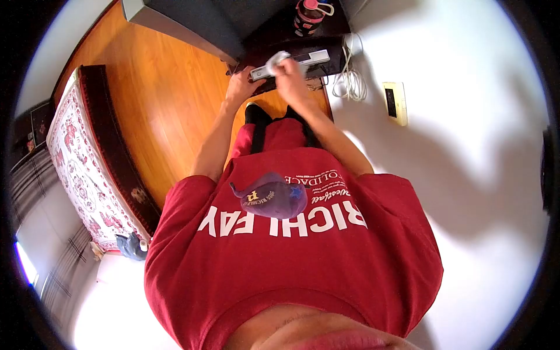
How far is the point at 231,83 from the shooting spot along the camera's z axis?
1.512ft

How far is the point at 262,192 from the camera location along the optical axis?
27.9 cm

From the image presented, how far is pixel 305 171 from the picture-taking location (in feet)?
1.135

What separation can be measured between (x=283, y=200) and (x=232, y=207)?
0.080 m

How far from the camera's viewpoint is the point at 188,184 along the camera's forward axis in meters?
0.317

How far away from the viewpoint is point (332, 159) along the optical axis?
15.37 inches

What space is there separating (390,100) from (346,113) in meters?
0.454

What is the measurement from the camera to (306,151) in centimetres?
41.6

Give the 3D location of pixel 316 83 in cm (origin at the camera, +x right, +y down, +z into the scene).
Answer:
(25.4, -63.0, 115.3)

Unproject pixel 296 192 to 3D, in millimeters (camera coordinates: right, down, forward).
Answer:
(27, 35, 300)

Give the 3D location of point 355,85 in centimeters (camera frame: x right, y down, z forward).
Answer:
(33.1, -38.1, 68.0)

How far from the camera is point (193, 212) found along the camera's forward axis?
0.244 m

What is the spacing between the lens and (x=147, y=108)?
45.38 inches

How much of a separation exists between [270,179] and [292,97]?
0.245 meters

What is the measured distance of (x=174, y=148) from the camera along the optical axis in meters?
1.307

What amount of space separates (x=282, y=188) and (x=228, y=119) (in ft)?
0.841
